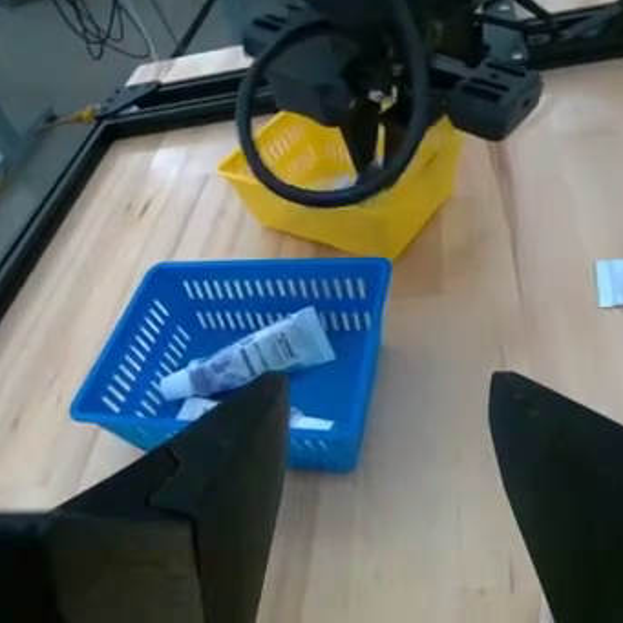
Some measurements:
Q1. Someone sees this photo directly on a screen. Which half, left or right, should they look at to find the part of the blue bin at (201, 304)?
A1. Left

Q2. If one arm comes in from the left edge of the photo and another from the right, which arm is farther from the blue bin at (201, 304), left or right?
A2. Right

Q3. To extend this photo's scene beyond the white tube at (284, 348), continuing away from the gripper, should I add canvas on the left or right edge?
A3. Left

